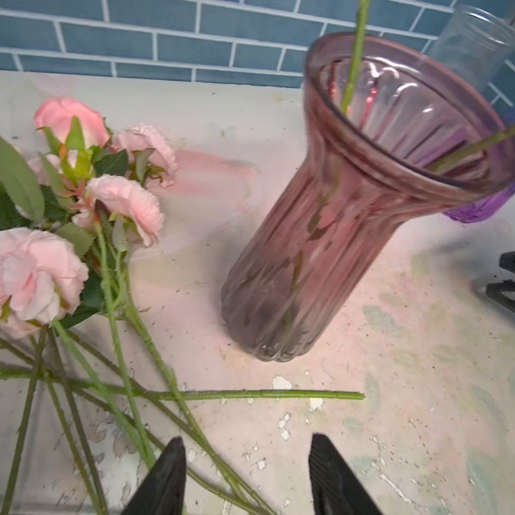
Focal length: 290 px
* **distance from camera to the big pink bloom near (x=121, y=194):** 9.5in
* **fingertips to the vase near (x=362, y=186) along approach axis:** 2.9in
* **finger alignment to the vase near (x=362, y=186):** 2.1in right, 2.4in up
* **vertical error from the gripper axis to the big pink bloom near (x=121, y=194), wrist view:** 1.4in up
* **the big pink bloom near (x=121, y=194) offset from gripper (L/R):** 4.2in left
